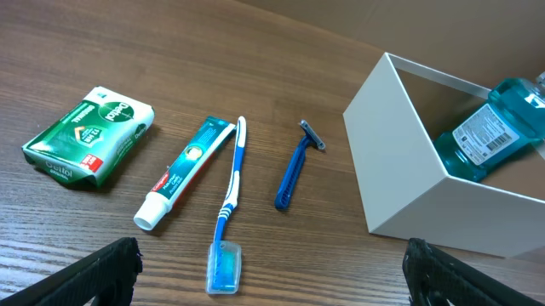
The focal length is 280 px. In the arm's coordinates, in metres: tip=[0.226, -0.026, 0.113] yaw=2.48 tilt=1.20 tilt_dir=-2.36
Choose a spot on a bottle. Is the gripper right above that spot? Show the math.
Bottle: at (504, 126)
Spot straight below the gripper: below the picture
Offset right in the picture ≈ 0.293 m
Offset up in the picture ≈ 0.198 m
Picture right, in the arm's axes = (cos(yaw), sin(yaw)) = (cos(2.48), sin(2.48)) = (-0.789, 0.614)
Picture up, in the arm's axes = (-sin(yaw), cos(yaw)) = (-0.614, -0.789)
Move = offset right · picture right + offset up · picture up = 0.293 · (-0.789, 0.614) + 0.198 · (-0.614, -0.789) = (-0.353, 0.024) m
Goal = tip + move = (0.226, -0.026) + (-0.353, 0.024) = (-0.127, -0.002) m
Distance to move = √((-0.353)² + 0.024²) = 0.354 m
Lined up (within 0.02 m)? 0.354 ≥ 0.02, so no
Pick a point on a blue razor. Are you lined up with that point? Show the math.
Blue razor: at (311, 138)
Spot straight below the gripper: below the picture
Offset right in the picture ≈ 0.086 m
Offset up in the picture ≈ 0.194 m
Picture right, in the arm's axes = (cos(yaw), sin(yaw)) = (cos(2.48), sin(2.48)) = (-0.789, 0.614)
Picture up, in the arm's axes = (-sin(yaw), cos(yaw)) = (-0.614, -0.789)
Move = offset right · picture right + offset up · picture up = 0.086 · (-0.789, 0.614) + 0.194 · (-0.614, -0.789) = (-0.187, -0.100) m
Goal = tip + move = (0.226, -0.026) + (-0.187, -0.100) = (0.039, -0.126) m
Distance to move = √((-0.187)² + (-0.100)²) = 0.212 m
Lined up (within 0.02 m)? 0.212 ≥ 0.02, so no
